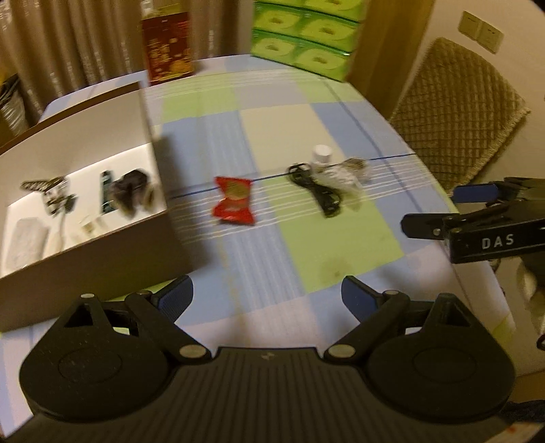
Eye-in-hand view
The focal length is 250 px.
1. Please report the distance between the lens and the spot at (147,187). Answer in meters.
0.282 meters
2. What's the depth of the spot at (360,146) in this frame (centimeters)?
40.7 centimeters
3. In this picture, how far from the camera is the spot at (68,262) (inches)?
6.0 inches
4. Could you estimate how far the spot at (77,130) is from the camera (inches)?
10.7 inches
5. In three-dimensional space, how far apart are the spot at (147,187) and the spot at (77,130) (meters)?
0.157 meters
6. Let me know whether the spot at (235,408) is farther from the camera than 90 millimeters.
no
